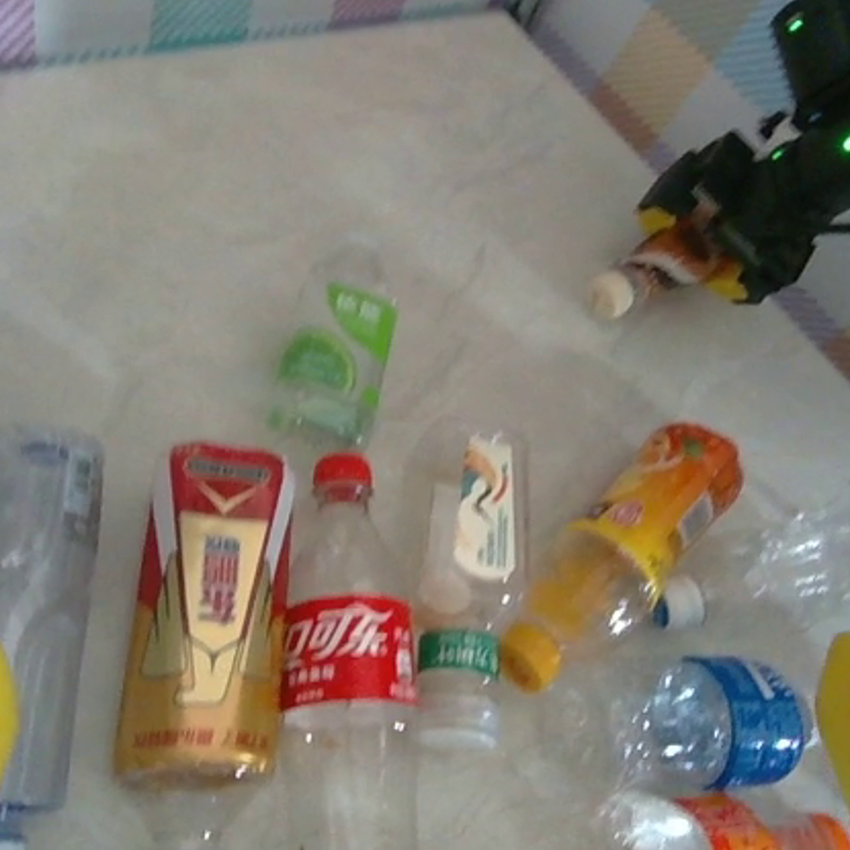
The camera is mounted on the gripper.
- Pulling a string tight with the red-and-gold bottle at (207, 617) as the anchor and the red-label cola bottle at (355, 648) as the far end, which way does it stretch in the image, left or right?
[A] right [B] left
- [A]
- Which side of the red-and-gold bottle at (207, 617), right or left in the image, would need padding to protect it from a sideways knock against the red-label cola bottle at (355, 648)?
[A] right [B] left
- [A]
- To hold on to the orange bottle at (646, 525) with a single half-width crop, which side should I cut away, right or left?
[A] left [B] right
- [A]
